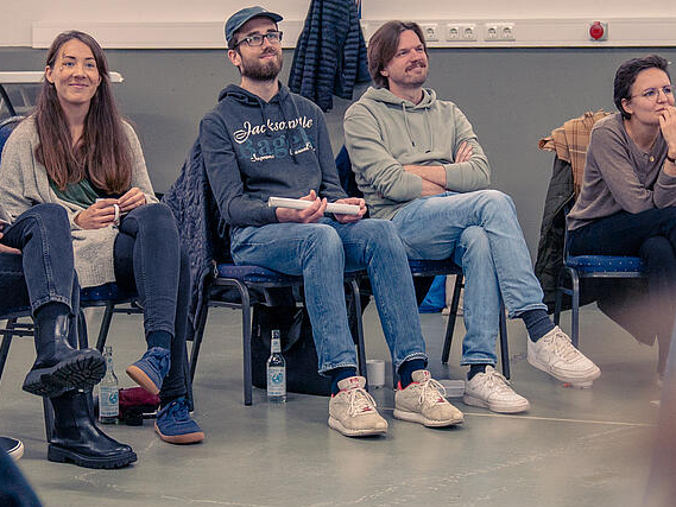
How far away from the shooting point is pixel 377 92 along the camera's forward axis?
15.0ft

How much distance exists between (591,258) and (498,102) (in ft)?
5.46

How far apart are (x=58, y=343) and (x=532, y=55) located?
10.2ft

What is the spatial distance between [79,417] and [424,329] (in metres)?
2.39

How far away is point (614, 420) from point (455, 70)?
251cm

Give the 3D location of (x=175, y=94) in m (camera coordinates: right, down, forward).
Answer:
(-0.77, -0.76, 6.28)

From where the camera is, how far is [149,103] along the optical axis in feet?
20.8

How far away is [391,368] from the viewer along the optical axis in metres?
4.61

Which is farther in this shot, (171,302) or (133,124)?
(133,124)

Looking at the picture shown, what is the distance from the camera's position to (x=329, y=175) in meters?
4.34

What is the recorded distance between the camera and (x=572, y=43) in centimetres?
574

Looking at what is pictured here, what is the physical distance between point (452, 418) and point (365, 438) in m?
0.26

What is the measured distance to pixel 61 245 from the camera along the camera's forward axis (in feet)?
11.3

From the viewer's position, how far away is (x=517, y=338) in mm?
5100

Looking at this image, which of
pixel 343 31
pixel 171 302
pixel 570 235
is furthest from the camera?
pixel 343 31

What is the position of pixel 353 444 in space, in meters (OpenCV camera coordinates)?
(0.04, 0.51, 3.56)

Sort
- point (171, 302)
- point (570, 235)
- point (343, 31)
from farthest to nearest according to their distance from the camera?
1. point (343, 31)
2. point (570, 235)
3. point (171, 302)

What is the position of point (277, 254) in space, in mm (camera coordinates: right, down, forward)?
(-183, 3, 4018)

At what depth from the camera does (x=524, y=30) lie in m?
5.78

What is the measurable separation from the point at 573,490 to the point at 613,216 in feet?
4.91

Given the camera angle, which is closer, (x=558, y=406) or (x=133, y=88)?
(x=558, y=406)

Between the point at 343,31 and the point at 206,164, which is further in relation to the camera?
the point at 343,31

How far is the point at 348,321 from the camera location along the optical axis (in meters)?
3.93
